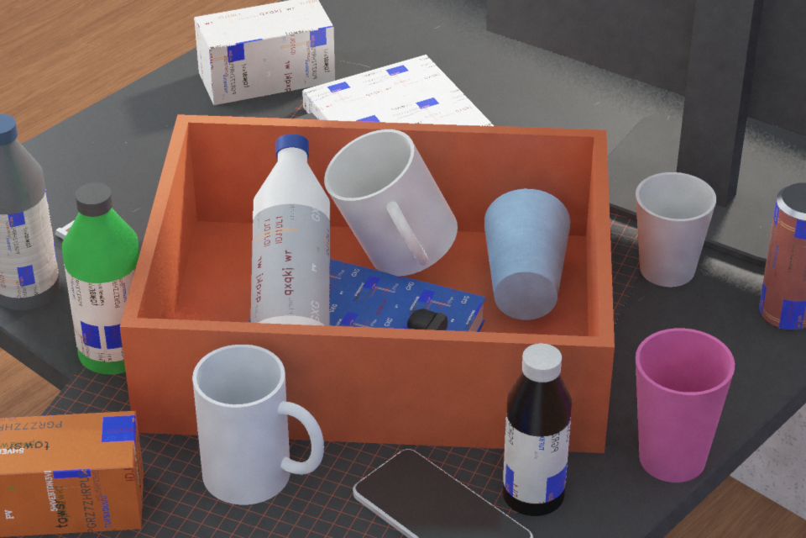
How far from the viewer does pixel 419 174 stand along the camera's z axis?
1.641 meters

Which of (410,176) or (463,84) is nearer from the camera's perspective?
(410,176)

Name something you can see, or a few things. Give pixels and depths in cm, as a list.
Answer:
- bottle (537, 435): 144.8 cm
- cup (526, 251): 165.1 cm

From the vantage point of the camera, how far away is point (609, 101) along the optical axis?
1.964 m

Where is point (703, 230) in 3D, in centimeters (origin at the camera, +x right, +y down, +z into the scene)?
(27.4, -3.5, 168.9)

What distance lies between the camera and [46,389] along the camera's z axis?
2.648 m

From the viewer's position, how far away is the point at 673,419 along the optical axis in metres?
1.481

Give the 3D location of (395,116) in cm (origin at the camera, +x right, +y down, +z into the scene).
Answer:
(-0.8, -15.6, 190.3)

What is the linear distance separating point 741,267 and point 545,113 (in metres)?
0.305

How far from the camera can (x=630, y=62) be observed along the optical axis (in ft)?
5.915

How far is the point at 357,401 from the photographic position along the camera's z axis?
1541mm

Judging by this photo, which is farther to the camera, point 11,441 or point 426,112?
point 426,112

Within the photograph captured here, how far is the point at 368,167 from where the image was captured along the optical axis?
5.590 feet

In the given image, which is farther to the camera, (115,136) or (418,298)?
(115,136)

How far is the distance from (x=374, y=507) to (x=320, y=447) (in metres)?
0.071

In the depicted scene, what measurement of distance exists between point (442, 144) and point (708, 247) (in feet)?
0.909

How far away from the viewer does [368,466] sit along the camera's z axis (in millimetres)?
1550

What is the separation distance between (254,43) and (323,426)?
524mm
